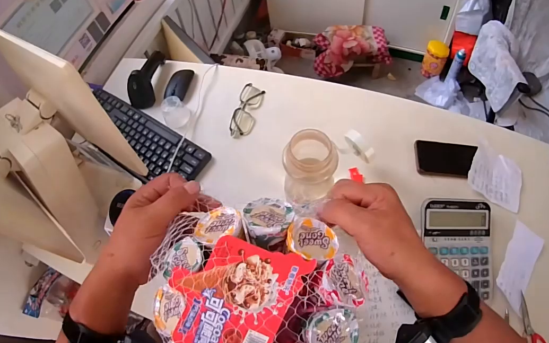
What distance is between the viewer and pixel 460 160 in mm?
597

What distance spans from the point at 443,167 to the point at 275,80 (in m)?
0.421

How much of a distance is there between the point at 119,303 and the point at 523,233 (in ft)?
2.347

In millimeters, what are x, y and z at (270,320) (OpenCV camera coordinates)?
(-3, 116, 237)

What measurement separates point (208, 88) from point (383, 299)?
592 millimetres

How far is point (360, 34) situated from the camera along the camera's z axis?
179.5 centimetres

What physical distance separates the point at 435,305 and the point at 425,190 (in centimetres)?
34.9

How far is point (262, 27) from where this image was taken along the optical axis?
2.249m

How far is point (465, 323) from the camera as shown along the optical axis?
0.258 m

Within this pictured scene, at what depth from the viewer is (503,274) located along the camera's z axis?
0.496 meters

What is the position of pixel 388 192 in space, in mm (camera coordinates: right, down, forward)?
(109, 19, 301)

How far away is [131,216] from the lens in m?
0.302

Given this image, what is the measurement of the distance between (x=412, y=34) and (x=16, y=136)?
219.5cm

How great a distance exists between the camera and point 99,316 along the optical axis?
0.878 feet

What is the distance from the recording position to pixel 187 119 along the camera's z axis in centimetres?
71.3

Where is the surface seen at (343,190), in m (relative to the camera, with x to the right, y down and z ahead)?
(0.068, 0.018, 0.316)

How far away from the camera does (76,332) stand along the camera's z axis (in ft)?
0.832

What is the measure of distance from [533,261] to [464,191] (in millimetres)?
228
